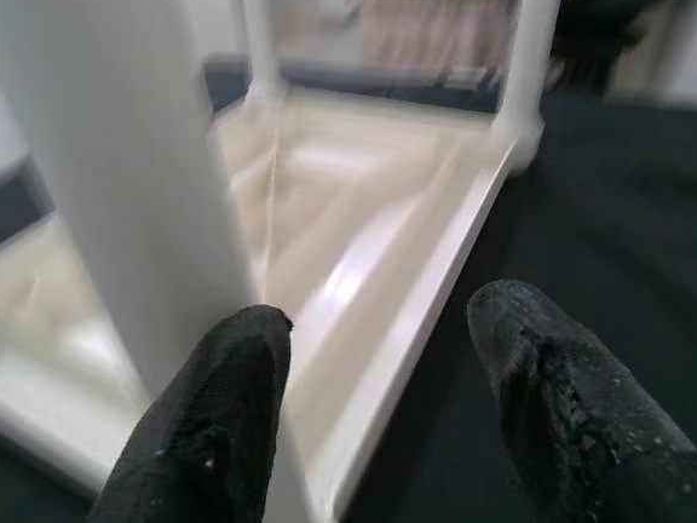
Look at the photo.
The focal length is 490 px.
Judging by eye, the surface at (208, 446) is 6 cm from the camera.
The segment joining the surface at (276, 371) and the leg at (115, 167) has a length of 4 cm.
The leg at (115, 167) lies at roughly 8 cm from the camera.
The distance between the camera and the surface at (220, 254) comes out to 10 cm.
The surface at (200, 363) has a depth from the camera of 7 cm.
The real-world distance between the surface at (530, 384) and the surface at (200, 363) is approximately 5 cm.
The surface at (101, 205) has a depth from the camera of 8 cm.
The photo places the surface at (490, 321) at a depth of 9 cm.
